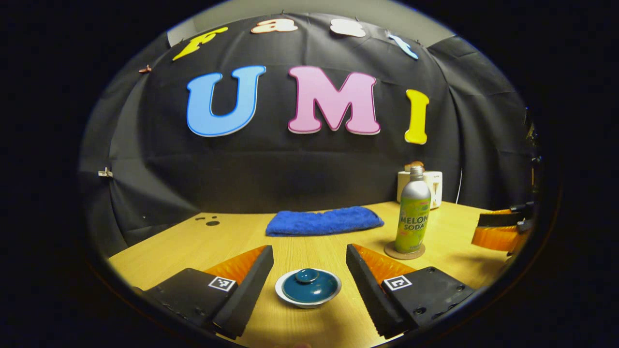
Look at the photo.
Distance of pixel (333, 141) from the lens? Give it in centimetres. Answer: About 54.9cm.
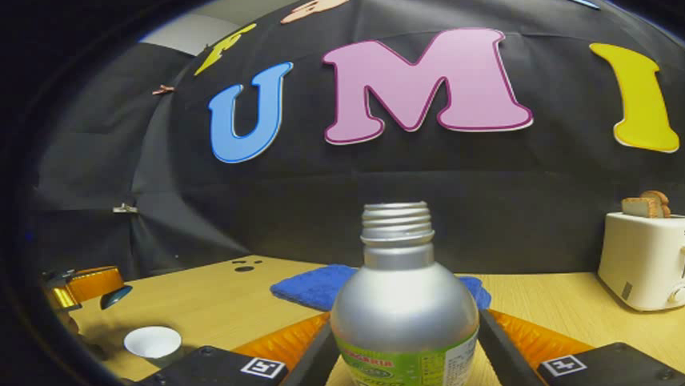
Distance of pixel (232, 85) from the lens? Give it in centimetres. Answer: About 69.6cm.
